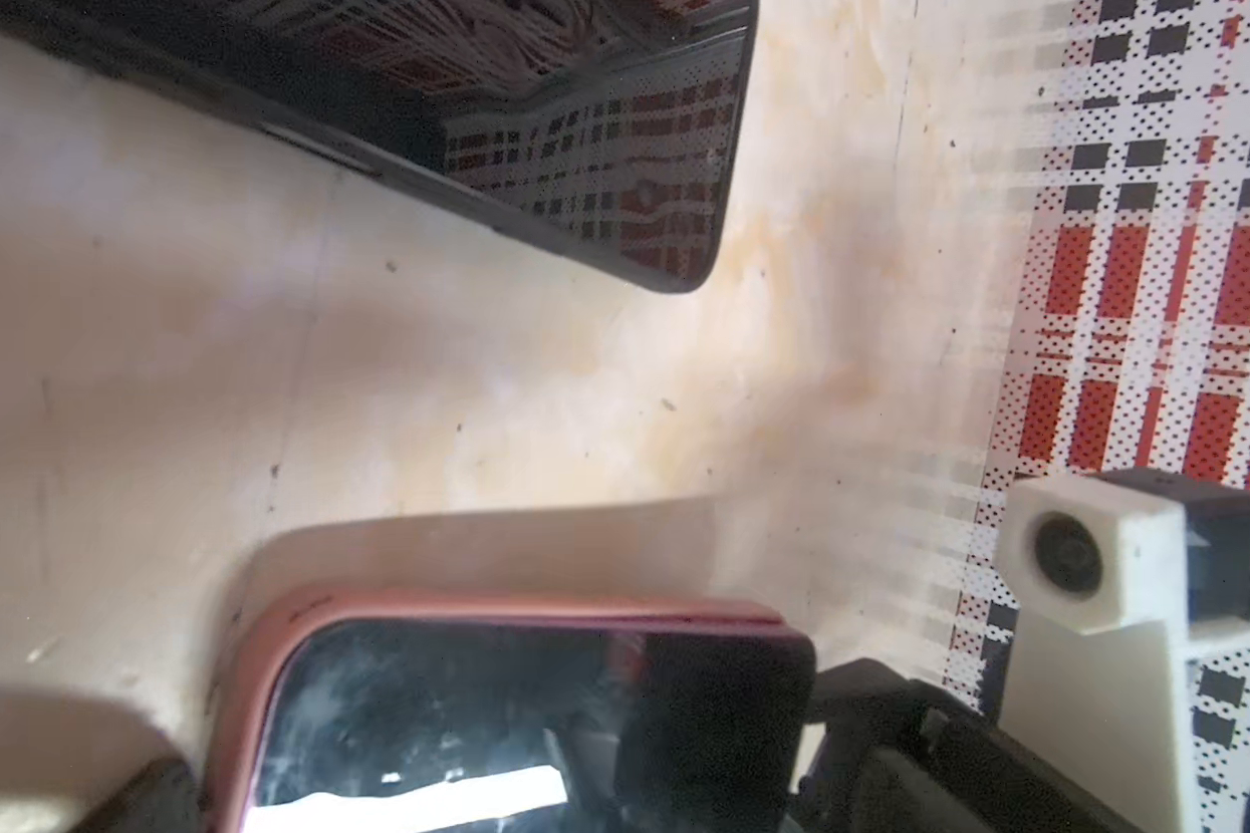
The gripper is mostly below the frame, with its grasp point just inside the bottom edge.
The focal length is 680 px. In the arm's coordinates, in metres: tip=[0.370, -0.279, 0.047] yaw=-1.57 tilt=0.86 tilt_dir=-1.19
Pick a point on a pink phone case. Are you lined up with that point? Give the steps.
Pink phone case: pixel (265, 649)
Spot straight below the gripper: (418, 734)
Offset right in the image ≈ -0.019 m
Offset up in the image ≈ 0.017 m
Image right, in the arm's axes = (cos(yaw), sin(yaw)) = (cos(-1.57), sin(-1.57)) = (0.001, -1.000)
Image up, in the arm's axes = (-sin(yaw), cos(yaw)) = (1.000, 0.001)
Move = offset right · image right + offset up · image up = -0.019 · (0.001, -1.000) + 0.017 · (1.000, 0.001) = (0.017, 0.019) m
New position = tip + move = (0.370, -0.279) + (0.017, 0.019) = (0.387, -0.260) m
Distance to move = √(0.017² + 0.019²) = 0.025 m
Lined up (within 0.02 m)? 0.025 ≥ 0.02, so no
